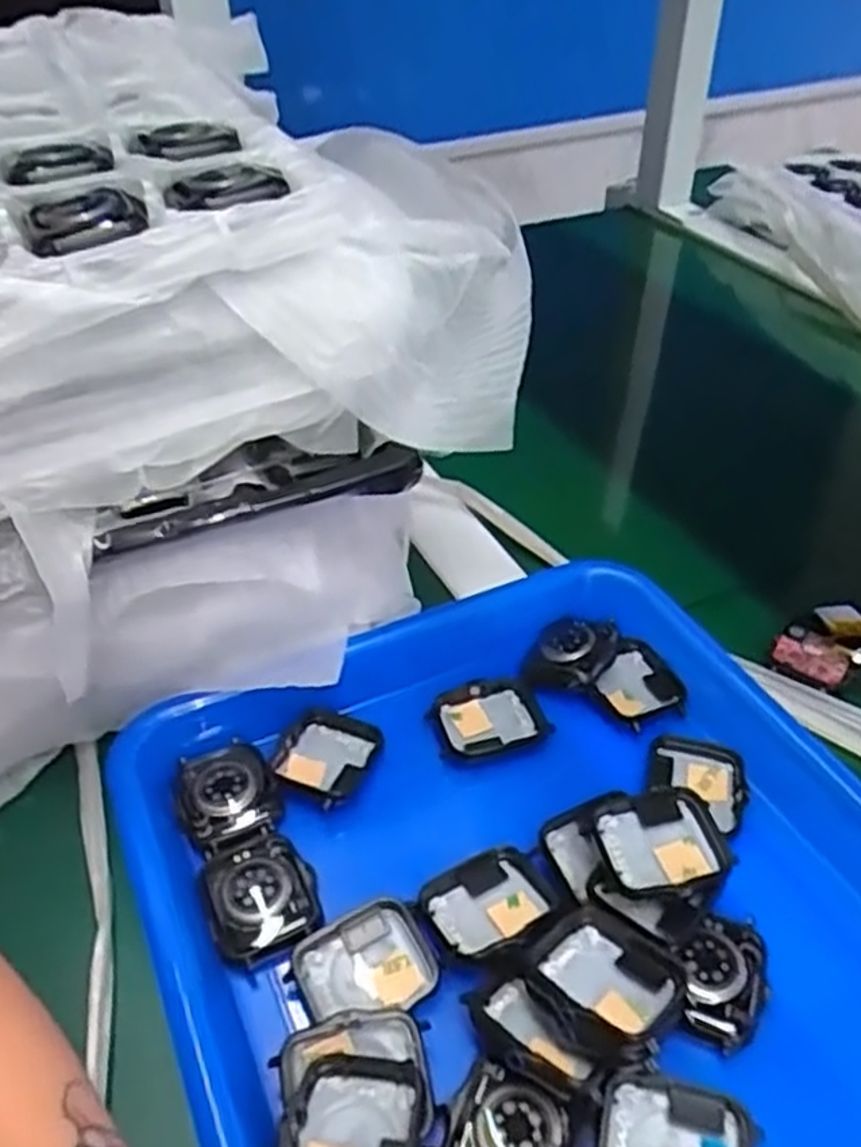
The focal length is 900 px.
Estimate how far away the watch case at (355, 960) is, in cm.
30.3
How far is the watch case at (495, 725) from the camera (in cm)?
38.1
